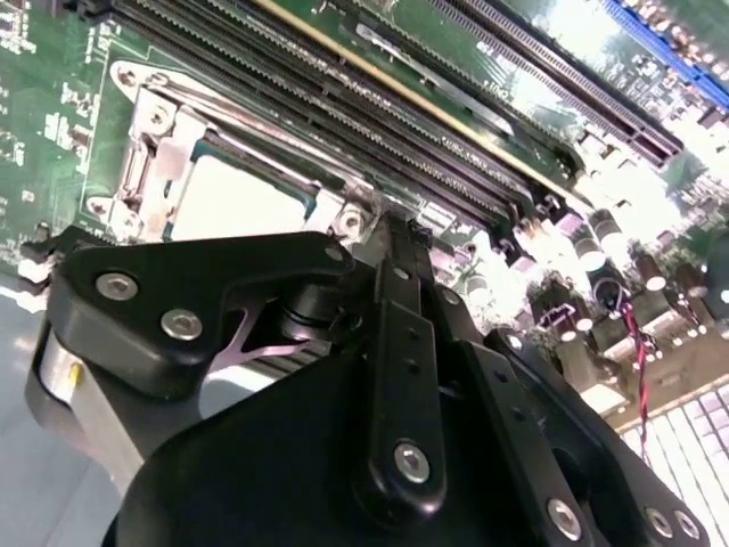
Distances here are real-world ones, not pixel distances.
The distance separating pixel column 353, row 87 and pixel column 566, row 88 is roughly 0.06 m.
The range offset of pixel column 408, row 364 beyond pixel column 320, row 480 is 0.02 m.
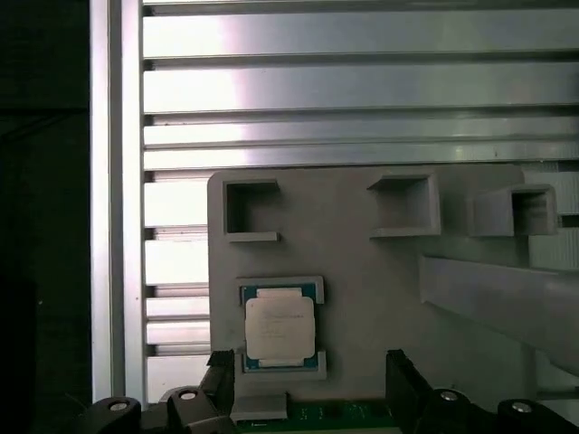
The distance separating pixel column 519, row 305 and pixel column 240, row 345 is roughly 0.17 m.
The range offset of pixel column 225, row 231 beyond pixel column 519, row 305 is 0.07 m.
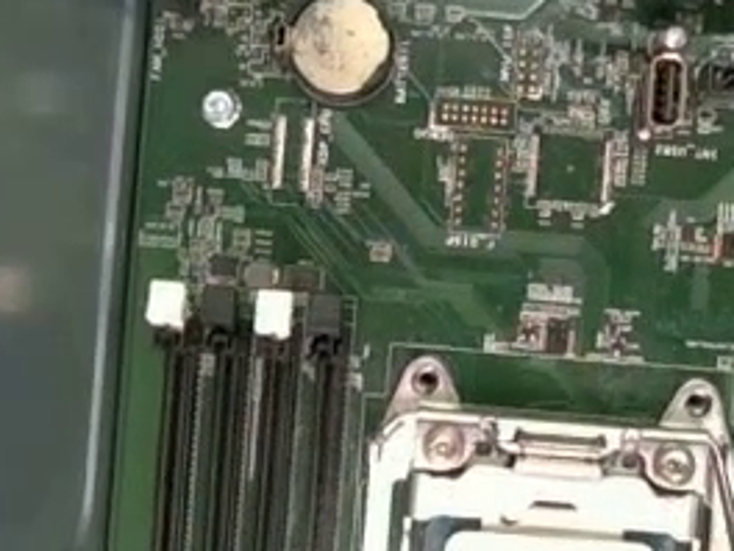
The distance separating pixel column 460, row 457 and pixel column 510, row 182 is roughly 0.06 m.
